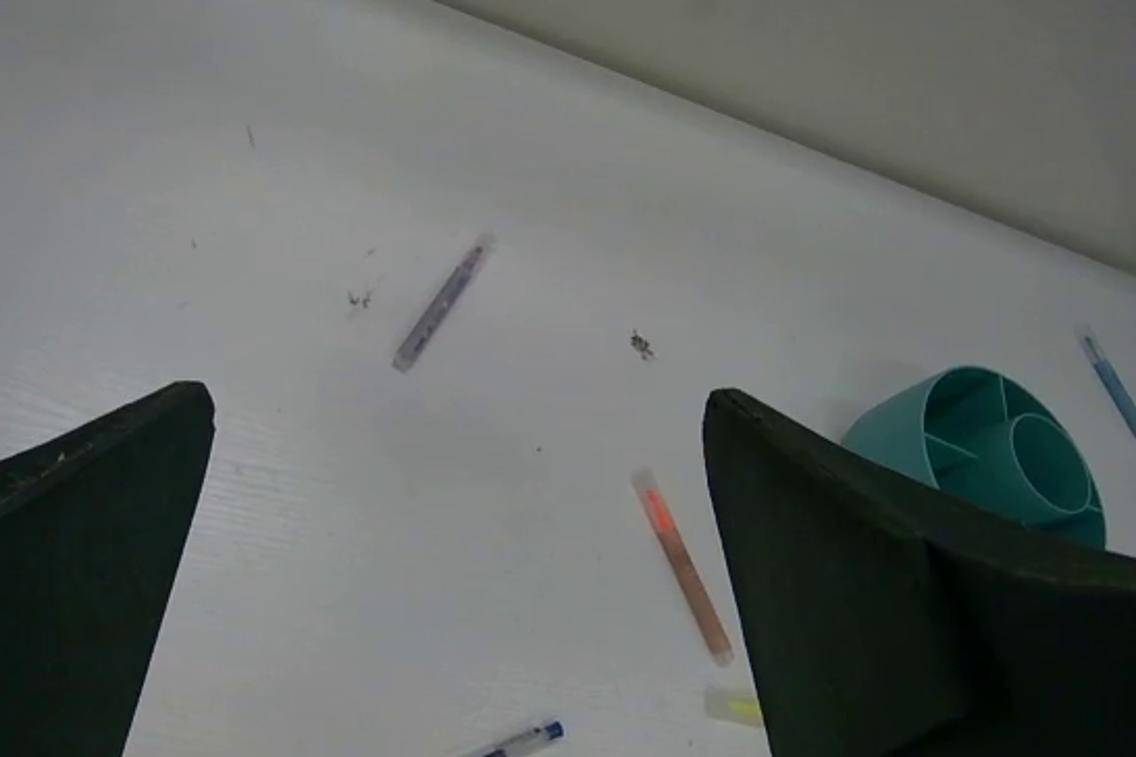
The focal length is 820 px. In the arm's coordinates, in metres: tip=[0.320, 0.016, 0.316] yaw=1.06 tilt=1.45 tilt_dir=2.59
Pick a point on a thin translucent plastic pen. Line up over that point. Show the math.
Thin translucent plastic pen: at (517, 747)
Where the gripper would land: (243, 650)
Error right in the picture ≈ 0.142 m
Error up in the picture ≈ -0.036 m
Picture right, in the arm's axes = (cos(yaw), sin(yaw)) = (cos(1.06), sin(1.06)) = (0.489, 0.872)
Picture up, in the arm's axes = (-sin(yaw), cos(yaw)) = (-0.872, 0.489)
Move = error right * picture right + error up * picture up = 0.142 * (0.489, 0.872) + (-0.036) * (-0.872, 0.489) = (0.101, 0.106) m
Goal = tip + move = (0.320, 0.016) + (0.101, 0.106) = (0.421, 0.122) m
Distance to move = sqrt(0.101^2 + 0.106^2) = 0.146 m
Lined up before moving (within 0.02 m)? 0.146 >= 0.02, so no
